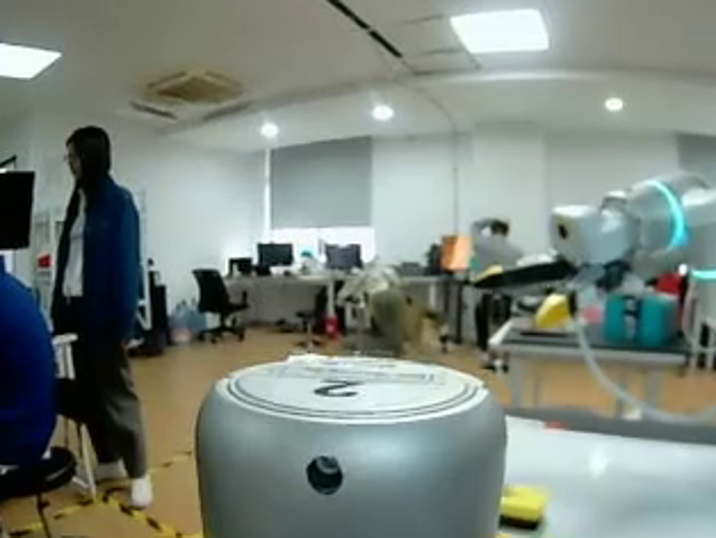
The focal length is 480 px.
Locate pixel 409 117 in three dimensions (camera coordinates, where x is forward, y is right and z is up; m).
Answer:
(4.987, 0.541, 1.634)

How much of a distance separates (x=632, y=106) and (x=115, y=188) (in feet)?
14.235

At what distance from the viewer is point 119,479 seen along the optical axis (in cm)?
196.0

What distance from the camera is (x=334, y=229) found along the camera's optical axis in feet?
18.453

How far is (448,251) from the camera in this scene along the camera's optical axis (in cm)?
495.2

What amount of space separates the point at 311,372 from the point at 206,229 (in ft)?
18.950

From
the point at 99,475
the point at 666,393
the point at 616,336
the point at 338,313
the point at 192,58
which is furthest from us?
the point at 338,313

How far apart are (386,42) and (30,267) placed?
3779 millimetres

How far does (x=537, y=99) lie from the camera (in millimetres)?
4157

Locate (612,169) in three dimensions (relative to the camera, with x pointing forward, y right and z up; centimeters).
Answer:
(446.5, 261.4, 110.1)

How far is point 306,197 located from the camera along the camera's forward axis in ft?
18.843

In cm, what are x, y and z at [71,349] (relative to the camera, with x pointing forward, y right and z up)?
(176.0, -120.6, -30.6)

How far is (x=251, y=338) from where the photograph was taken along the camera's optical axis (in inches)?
213.31

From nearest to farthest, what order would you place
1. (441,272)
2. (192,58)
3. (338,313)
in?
(192,58) < (441,272) < (338,313)

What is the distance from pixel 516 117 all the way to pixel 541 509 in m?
4.965

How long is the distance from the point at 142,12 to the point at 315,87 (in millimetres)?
2025

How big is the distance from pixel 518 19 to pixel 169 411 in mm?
3512

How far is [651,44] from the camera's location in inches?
109.84

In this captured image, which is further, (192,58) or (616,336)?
(192,58)

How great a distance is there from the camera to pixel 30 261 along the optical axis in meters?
3.923

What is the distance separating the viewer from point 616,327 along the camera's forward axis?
151.0 centimetres

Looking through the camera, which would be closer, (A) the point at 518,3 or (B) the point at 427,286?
(A) the point at 518,3
